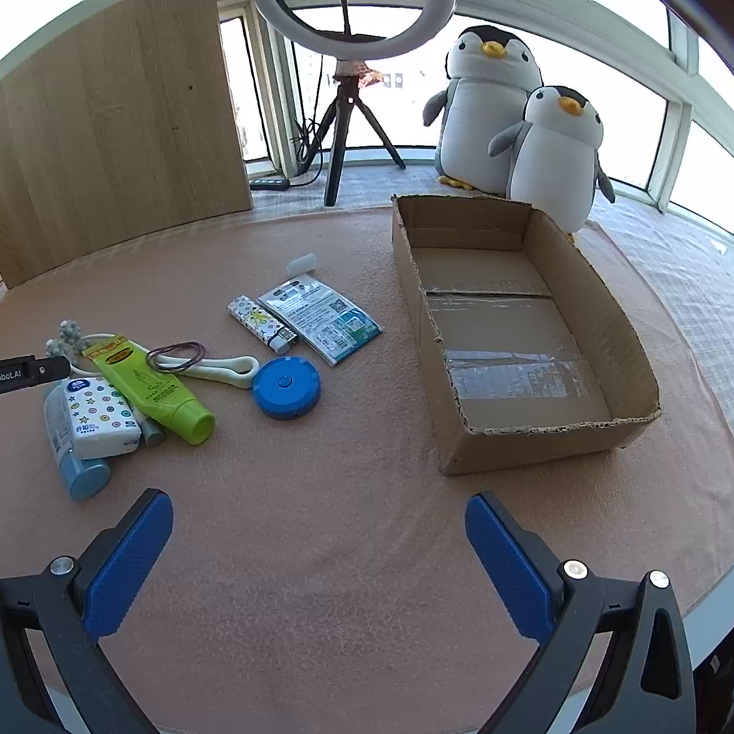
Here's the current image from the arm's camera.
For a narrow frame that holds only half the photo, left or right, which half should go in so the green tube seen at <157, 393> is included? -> Left.
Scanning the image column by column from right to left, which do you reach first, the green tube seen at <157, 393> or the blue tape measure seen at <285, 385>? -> The blue tape measure.
